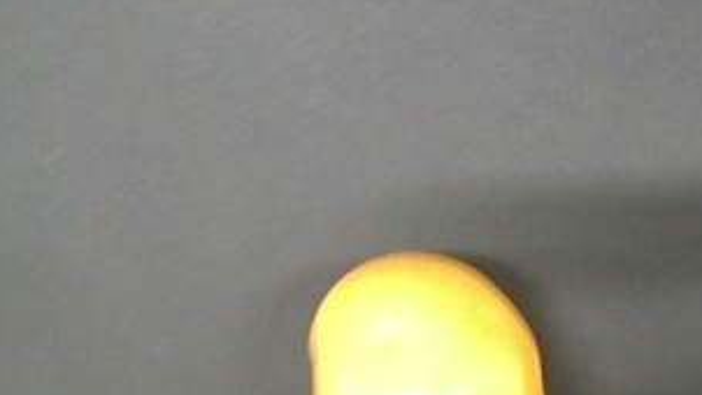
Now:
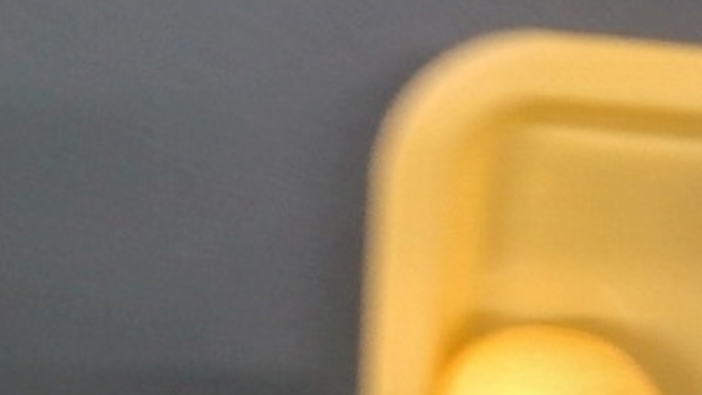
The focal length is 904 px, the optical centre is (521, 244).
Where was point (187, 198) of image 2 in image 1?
out of view
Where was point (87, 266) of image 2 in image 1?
out of view
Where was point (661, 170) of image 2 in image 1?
out of view
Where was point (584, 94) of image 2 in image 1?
out of view
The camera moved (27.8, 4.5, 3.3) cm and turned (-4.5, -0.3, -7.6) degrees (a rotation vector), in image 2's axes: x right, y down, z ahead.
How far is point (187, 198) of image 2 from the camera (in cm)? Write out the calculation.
Same point in image 1: out of view, so can't triangulate
Estimated depth ≈ 23.1 cm
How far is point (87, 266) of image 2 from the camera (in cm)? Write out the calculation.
Same point in image 1: out of view, so can't triangulate
Estimated depth ≈ 23.6 cm
